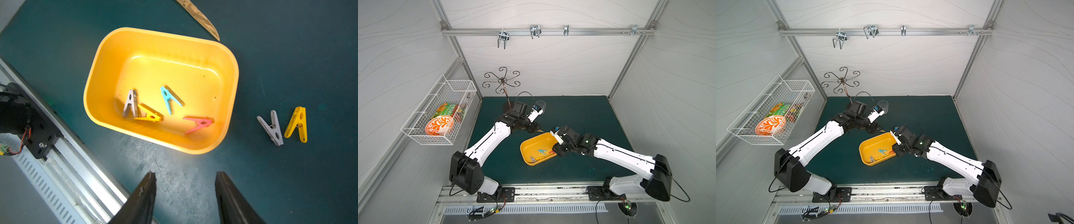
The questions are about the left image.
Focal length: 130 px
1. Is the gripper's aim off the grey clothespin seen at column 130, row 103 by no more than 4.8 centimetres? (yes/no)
No
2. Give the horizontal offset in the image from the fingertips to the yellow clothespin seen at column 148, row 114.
7.1 centimetres left
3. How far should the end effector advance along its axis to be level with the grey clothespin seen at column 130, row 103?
18.0 centimetres
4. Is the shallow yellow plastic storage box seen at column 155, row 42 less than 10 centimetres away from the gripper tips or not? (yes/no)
No
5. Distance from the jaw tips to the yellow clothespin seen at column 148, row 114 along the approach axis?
16.3 centimetres
